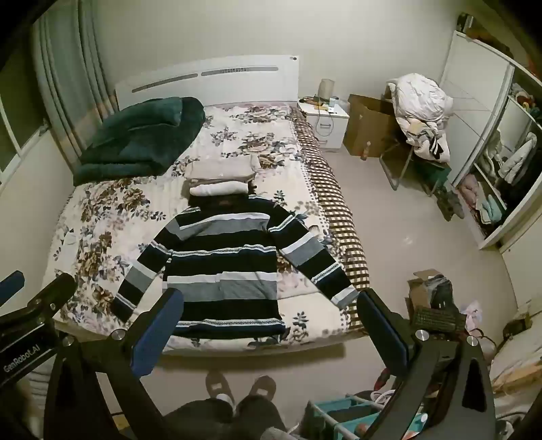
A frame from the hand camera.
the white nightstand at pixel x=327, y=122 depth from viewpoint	63.5 inches
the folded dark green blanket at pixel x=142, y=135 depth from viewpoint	38.6 inches
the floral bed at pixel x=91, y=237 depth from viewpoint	30.5 inches
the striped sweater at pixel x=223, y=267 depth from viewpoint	28.7 inches
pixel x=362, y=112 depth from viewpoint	60.0 inches
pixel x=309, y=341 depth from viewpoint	25.1 inches
